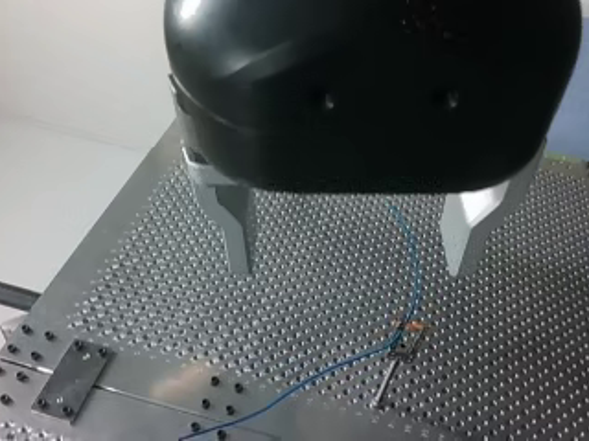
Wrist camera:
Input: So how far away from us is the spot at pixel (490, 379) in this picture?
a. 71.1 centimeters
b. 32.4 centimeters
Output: a
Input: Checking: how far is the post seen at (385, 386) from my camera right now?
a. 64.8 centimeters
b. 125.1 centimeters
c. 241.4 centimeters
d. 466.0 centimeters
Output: a
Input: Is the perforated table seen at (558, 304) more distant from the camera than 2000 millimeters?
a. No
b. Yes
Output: a
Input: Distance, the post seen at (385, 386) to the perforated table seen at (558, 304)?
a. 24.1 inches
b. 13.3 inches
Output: b
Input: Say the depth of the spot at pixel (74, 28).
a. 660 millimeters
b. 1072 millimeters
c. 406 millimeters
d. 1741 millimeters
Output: d
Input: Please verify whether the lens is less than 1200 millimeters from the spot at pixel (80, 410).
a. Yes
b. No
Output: a
